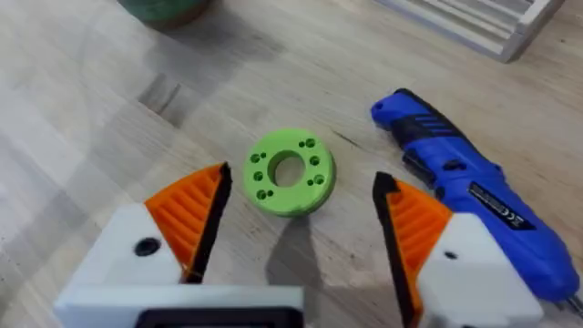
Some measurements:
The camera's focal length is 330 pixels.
Q: How far off is the point at 264,174 from whoever took this picture? Report lengths in centimeters.
A: 32.4
Q: What's the z-distance of the blue screwdriver at 465,186 from the camera? Report lengths in centimeters.
A: 26.0
Q: Tell me how far into the scene the point at 464,15 sits, measured from the camera. Report lengths in centimeters.
A: 33.9
Q: Do you think the point at 117,14 or the point at 287,216 is closer to the camera?
A: point at 287,216
Q: What's the as-the-crow-flies distance from the blue screwdriver at 465,186 to the point at 464,15? Report lengths in centimeters.
A: 19.0
Q: From this vantage point, how far off is the point at 531,235? Report lengths in centimeters.
A: 23.2
